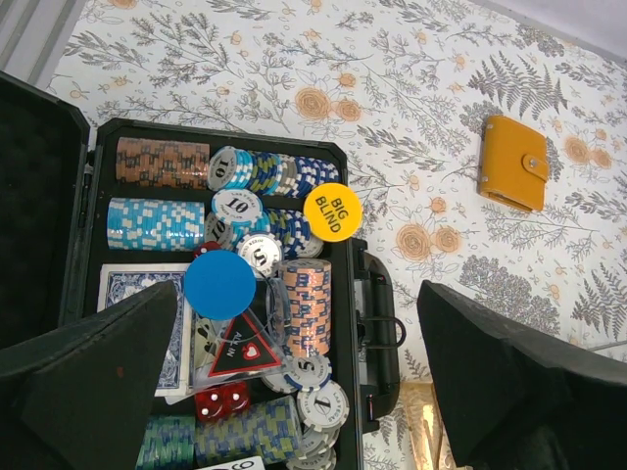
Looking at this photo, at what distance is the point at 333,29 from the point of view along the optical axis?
0.493 metres

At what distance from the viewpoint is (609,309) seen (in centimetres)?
49.1

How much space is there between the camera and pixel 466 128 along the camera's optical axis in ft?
1.664

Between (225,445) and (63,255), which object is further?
(63,255)

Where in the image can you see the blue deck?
(133, 284)

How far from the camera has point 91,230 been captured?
298 millimetres

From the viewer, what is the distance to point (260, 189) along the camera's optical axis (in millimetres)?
348

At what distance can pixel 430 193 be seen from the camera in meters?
0.464

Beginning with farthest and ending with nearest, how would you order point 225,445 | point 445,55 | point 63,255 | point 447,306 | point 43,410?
point 445,55 → point 63,255 → point 225,445 → point 447,306 → point 43,410

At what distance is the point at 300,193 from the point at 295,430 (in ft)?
0.601

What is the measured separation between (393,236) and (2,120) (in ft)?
1.127

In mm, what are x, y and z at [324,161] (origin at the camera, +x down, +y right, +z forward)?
(-65, 10, 373)

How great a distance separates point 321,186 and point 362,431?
0.197 m

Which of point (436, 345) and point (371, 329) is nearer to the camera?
point (436, 345)

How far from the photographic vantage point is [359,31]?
503 mm

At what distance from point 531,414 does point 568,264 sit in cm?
48.8

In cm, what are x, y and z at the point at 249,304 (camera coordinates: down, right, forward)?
(4.9, -4.6, 29.7)

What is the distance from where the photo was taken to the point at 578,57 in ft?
2.000
